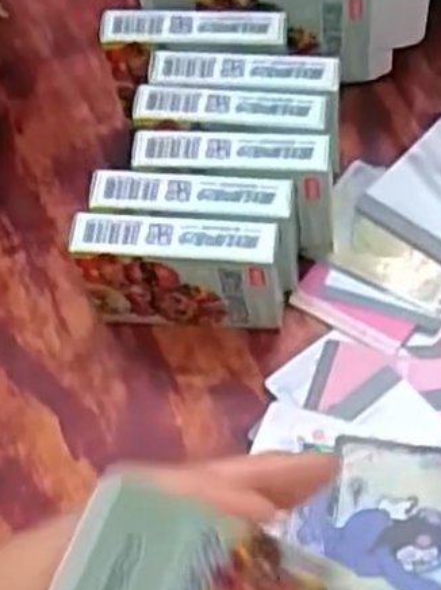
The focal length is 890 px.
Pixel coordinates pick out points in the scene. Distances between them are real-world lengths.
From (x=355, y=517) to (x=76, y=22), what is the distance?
13.82 inches

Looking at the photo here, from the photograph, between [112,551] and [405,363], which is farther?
[405,363]

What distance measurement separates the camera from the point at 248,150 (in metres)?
0.421

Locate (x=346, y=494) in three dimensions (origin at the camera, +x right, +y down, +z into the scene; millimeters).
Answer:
(56, 88, 382)

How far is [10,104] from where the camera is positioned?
53.6cm

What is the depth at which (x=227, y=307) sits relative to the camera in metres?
0.429

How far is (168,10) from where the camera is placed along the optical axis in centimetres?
47.2

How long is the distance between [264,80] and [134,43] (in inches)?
2.81

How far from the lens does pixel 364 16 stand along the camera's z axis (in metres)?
0.481

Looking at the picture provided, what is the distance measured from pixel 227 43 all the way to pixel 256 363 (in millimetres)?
158

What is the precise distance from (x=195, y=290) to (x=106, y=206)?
55 millimetres

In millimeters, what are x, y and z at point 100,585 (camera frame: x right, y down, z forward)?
(-30, 72, 217)

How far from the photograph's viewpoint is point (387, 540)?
1.219 ft

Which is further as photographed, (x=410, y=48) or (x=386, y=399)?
(x=410, y=48)

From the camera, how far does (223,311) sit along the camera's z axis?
43.3 cm

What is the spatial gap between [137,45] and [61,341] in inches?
6.01

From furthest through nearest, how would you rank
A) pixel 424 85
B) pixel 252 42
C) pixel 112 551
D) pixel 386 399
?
pixel 424 85 → pixel 252 42 → pixel 386 399 → pixel 112 551

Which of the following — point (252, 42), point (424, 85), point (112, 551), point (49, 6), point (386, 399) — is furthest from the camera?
point (49, 6)

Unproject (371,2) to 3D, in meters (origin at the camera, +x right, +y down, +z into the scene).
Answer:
(0.079, -0.149, 0.473)

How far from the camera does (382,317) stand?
43.9 centimetres

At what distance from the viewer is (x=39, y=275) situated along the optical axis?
478 mm

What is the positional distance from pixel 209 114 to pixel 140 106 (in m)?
0.034
